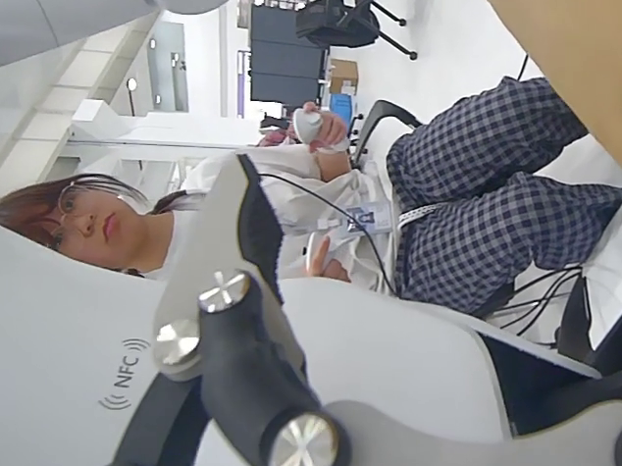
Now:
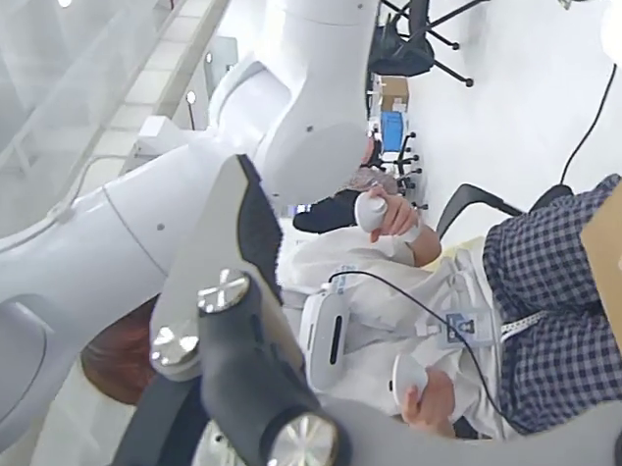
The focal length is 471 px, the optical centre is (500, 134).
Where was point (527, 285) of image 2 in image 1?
[425, 179]
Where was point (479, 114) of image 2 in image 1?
[421, 85]
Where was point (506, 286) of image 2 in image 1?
[406, 181]
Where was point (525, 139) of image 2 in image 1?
hidden
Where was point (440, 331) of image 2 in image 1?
[341, 223]
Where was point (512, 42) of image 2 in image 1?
[453, 13]
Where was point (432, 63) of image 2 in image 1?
[377, 34]
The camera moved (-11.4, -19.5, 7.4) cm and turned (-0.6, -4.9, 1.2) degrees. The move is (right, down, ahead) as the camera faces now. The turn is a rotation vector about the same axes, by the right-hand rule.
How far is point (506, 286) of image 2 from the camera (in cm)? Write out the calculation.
Same point in image 1: (406, 181)
Lens distortion: small
Corrected for the turn = (406, 181) rotated by (0.6, 4.9, -1.2) degrees = (448, 177)
Disparity in y = 177 − 286 = -109 px
Pixels from centre = 177 − 134 = 43 px
Depth = (focal length × move down − pixels from centre × move ahead) ÷ disparity = (471 × (-19.5) − 43 × 7.4) ÷ (-109) = (-9184.5 − 318.2) ÷ (-109) = -9502.7 ÷ (-109) = 87.2 cm
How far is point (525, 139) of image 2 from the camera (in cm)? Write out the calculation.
Same point in image 1: hidden, so can't triangulate
Estimated depth ≈ 221.7 cm
